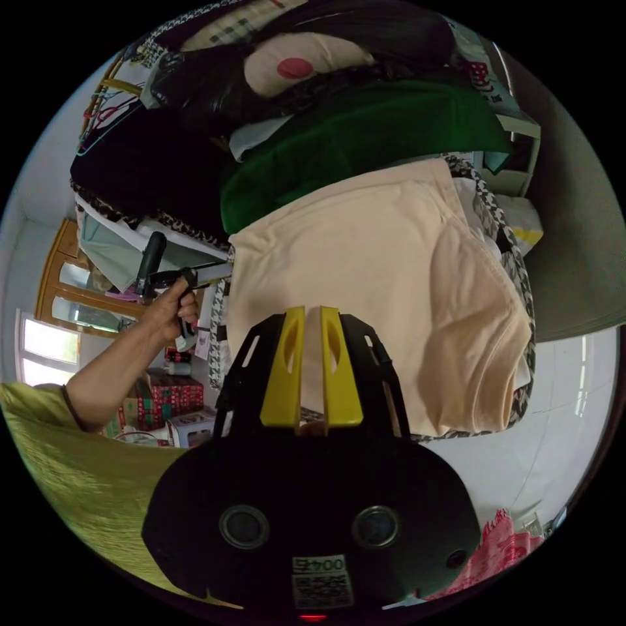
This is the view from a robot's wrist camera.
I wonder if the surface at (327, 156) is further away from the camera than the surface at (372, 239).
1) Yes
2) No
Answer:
1
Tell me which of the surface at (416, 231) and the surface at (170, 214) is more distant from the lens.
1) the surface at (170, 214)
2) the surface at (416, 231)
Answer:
1
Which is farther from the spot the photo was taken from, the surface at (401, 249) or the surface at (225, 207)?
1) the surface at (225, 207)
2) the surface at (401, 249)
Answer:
1
